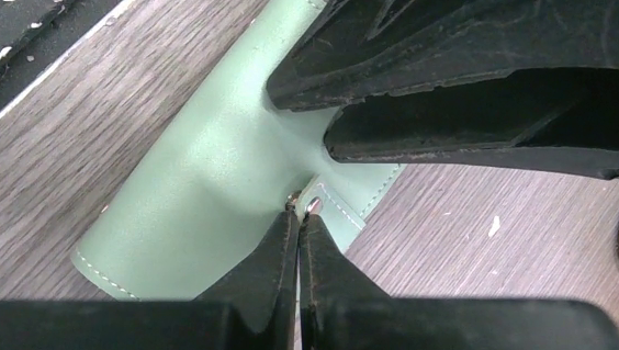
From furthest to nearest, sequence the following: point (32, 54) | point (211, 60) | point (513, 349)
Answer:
point (211, 60)
point (32, 54)
point (513, 349)

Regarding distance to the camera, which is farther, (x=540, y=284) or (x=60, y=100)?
(x=540, y=284)

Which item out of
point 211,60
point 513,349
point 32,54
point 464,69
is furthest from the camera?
point 211,60

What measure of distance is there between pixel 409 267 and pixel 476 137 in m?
0.115

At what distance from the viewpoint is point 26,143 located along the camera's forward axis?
13.1 centimetres

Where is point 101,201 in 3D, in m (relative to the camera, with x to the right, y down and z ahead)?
(-0.064, 0.008, 0.145)

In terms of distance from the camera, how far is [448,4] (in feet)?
0.303

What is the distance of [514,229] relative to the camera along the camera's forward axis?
24.4 centimetres

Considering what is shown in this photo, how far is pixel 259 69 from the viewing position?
13.7cm

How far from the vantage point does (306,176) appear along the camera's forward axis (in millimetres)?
150

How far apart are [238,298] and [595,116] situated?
0.078 meters

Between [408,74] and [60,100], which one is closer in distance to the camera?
[408,74]

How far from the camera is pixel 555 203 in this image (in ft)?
0.841

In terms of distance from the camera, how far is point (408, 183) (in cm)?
20.2

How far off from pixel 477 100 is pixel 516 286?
176mm

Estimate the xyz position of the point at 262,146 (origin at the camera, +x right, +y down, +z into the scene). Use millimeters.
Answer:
(-14, -8, 141)

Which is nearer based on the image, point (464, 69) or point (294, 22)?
point (464, 69)

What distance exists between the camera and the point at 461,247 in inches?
8.98

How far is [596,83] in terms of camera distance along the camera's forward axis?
0.098 m

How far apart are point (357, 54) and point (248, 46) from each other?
0.045 meters

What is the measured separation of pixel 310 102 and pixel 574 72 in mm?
60

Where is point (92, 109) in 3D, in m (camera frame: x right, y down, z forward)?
(-0.063, -0.019, 0.137)

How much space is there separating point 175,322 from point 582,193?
284mm
